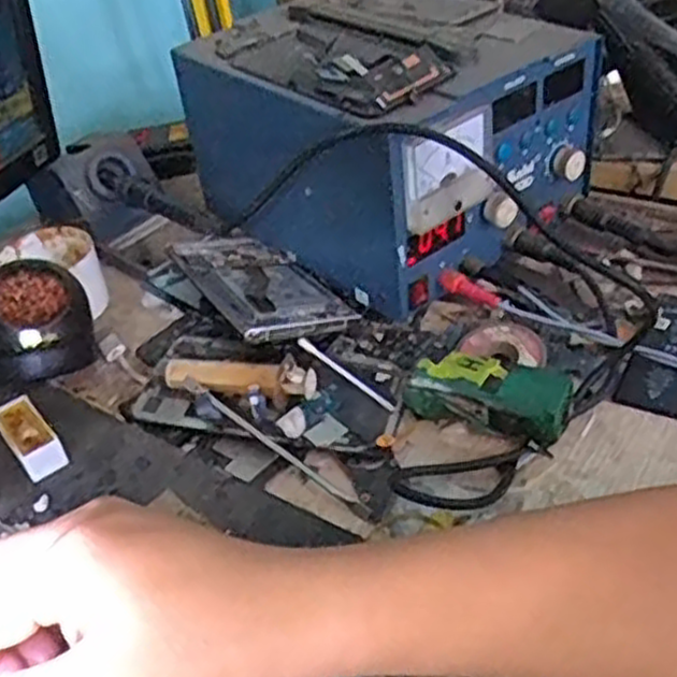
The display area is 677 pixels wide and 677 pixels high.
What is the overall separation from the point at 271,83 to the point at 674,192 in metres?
0.360

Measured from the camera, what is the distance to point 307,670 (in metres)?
0.286

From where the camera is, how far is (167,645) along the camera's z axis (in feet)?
0.903

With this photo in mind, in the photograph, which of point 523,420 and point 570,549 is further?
point 523,420

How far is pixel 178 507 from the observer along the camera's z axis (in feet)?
1.357

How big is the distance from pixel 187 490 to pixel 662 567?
226 millimetres

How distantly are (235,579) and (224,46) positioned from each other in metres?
0.393

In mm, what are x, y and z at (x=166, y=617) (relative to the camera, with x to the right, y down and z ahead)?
(-57, 92, 277)

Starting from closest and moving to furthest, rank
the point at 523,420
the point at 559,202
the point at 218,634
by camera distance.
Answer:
the point at 218,634, the point at 523,420, the point at 559,202

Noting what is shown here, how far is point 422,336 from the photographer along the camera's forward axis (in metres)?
0.515

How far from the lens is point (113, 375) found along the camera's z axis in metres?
0.532

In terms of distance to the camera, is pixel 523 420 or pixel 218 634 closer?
pixel 218 634

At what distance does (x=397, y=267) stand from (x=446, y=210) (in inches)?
1.77

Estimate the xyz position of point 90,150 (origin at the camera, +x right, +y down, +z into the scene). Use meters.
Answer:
(-0.185, -0.140, 0.631)

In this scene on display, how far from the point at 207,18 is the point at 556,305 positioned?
1.336 ft

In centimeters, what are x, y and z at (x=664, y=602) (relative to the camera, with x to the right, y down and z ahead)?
(11.6, 9.4, 29.6)

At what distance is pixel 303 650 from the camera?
28.6 centimetres

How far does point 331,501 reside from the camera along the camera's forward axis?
16.93 inches

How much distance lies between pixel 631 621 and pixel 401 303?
260 mm

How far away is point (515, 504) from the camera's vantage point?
1.369 feet

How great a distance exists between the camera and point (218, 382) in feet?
1.541

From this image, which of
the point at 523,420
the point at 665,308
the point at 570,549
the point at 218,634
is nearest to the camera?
the point at 218,634

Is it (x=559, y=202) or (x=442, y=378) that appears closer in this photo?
(x=442, y=378)
